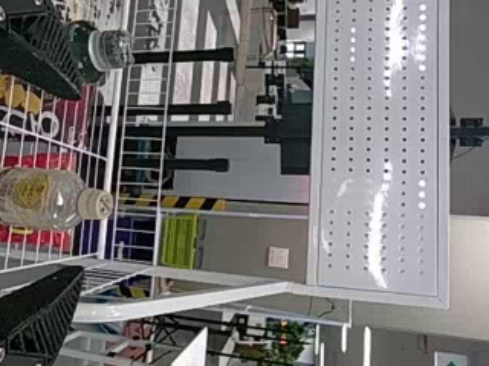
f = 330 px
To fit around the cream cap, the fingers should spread 32 mm.
